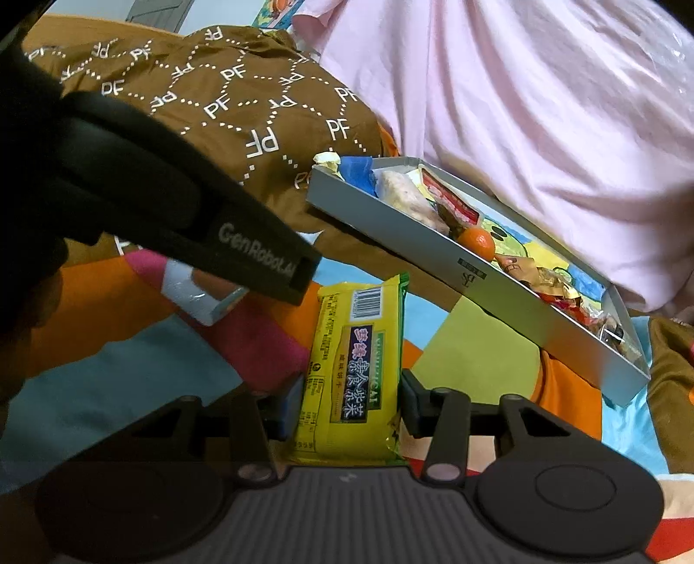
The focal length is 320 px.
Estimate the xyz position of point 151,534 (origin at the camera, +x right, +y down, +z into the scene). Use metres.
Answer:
(-0.031, 0.036, 0.033)

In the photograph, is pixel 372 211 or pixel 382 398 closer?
pixel 382 398

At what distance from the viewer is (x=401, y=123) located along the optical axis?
44.0cm

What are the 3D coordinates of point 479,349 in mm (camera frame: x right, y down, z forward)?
(87, 31, 202)

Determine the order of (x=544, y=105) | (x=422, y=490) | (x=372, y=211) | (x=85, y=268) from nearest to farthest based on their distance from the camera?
(x=422, y=490), (x=85, y=268), (x=372, y=211), (x=544, y=105)

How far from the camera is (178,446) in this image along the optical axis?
6.0 centimetres

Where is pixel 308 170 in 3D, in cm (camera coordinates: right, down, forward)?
(-4.4, -13.9, 31.9)

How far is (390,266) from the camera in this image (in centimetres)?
25.2

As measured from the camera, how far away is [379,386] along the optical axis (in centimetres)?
12.2

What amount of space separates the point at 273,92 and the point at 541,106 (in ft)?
1.26

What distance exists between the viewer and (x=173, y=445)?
0.06m

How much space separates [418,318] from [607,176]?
1.289 feet

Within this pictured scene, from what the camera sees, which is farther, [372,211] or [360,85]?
[360,85]

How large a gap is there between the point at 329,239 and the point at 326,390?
0.17 metres

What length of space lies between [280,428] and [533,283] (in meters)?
0.22

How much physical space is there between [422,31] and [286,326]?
1.714ft

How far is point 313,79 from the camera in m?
0.33

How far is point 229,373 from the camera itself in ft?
0.52

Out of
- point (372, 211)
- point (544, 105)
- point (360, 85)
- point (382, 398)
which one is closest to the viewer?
point (382, 398)

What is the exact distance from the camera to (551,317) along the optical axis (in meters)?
0.20

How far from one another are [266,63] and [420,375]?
1.367 ft

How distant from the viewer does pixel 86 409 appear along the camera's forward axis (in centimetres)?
10.4
